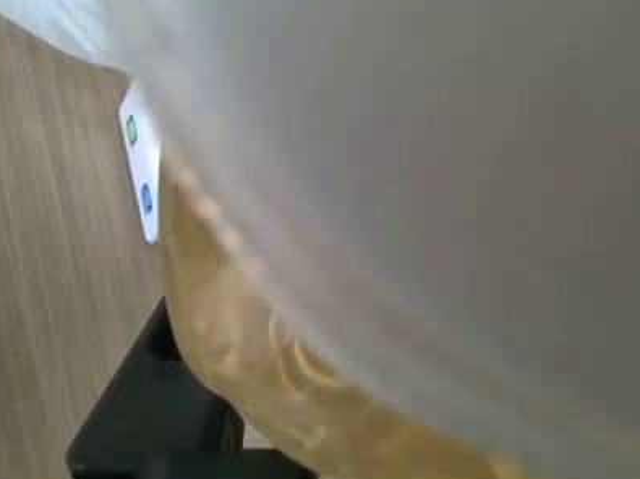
[request] Report the depth value at the surface at (122, 227).
[A] 151 mm
[B] 706 mm
[C] 326 mm
[D] 1527 mm
[reply] C
[request] Report the depth value at the surface at (85, 148).
[A] 1145 mm
[B] 2141 mm
[C] 613 mm
[D] 328 mm
[reply] D
[request] Report the depth value at the surface at (91, 154).
[A] 136 mm
[B] 329 mm
[C] 212 mm
[reply] B
